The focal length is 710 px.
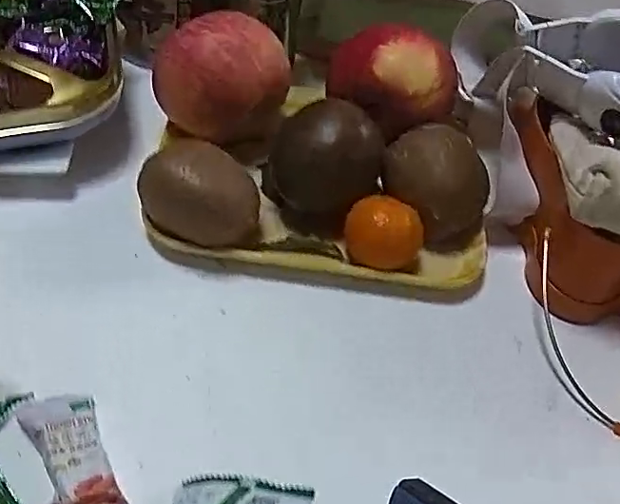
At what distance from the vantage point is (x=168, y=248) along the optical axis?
1.211ft

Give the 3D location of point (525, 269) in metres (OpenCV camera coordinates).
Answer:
(0.123, 0.008, 0.393)

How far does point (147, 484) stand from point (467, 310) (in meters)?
0.19

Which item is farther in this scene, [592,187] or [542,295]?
[542,295]

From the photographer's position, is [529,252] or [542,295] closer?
[542,295]

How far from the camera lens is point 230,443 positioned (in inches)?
11.93

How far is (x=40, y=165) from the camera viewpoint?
0.37 metres

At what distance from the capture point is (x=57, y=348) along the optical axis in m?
0.32

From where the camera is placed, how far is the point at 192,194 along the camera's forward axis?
13.39 inches

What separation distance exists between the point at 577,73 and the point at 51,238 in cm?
29.6

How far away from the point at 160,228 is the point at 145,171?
31 millimetres

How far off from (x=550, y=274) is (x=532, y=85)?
0.11m

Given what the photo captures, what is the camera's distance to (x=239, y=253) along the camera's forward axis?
35.4 cm

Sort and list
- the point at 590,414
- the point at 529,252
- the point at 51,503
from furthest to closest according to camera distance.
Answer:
the point at 529,252 → the point at 590,414 → the point at 51,503

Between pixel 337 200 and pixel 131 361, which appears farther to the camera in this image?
pixel 337 200

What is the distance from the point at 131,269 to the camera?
0.36 m

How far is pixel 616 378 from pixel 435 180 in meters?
0.14

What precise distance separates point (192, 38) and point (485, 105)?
0.18 m

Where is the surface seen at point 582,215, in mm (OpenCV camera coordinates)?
(132, -19, 326)

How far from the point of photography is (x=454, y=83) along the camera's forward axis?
398 millimetres

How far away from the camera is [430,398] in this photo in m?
0.33

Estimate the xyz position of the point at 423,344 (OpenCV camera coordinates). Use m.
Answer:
(0.058, 0.045, 0.352)

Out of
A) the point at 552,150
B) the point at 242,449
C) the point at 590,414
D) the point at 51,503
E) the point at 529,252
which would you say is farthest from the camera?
the point at 529,252
